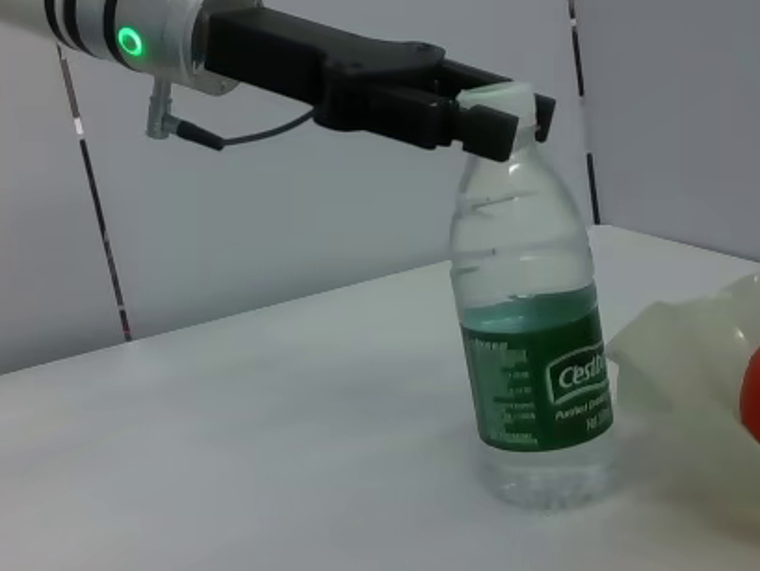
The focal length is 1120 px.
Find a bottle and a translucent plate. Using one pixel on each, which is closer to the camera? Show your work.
Bottle: pixel (521, 265), depth ≈ 45.4 cm
Translucent plate: pixel (682, 354), depth ≈ 52.5 cm
Comparison: 45.4 < 52.5
Closer: bottle
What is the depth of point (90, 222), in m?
0.851
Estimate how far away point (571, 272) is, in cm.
45.8
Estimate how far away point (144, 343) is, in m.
0.834
